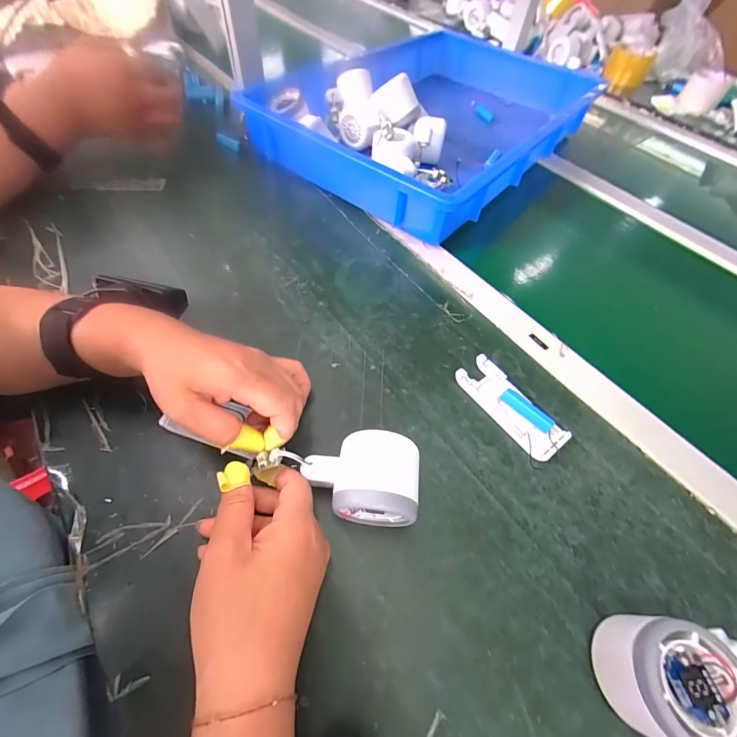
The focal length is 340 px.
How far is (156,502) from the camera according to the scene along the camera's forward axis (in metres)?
0.257

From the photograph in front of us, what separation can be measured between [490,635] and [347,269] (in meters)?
0.363

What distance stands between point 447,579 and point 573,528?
0.362 ft

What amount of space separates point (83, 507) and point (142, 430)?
64mm

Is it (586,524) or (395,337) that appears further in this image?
(395,337)

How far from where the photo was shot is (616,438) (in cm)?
30.9

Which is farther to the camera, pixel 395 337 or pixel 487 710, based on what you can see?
pixel 395 337

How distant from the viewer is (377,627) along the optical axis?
22.6cm

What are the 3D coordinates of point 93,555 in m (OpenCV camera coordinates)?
(-0.190, 0.129, 0.236)

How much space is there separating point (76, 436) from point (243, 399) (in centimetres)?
16.4

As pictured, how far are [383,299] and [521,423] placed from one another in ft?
0.630

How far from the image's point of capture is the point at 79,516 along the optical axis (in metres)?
0.247

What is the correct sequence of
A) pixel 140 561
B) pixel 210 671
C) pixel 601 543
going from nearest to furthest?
pixel 210 671 → pixel 140 561 → pixel 601 543

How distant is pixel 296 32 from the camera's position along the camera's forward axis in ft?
3.199

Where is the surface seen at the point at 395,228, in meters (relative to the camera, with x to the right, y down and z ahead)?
(0.035, -0.179, 0.437)

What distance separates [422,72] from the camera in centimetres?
69.5

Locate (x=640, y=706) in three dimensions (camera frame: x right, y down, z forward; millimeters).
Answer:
(162, 201, 204)

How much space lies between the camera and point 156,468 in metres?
0.270

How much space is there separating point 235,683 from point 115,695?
0.109m

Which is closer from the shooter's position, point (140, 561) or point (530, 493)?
point (140, 561)

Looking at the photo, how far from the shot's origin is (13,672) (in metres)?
0.180

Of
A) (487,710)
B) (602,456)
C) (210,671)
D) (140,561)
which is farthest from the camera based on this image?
(602,456)

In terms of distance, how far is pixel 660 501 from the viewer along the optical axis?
11.11 inches
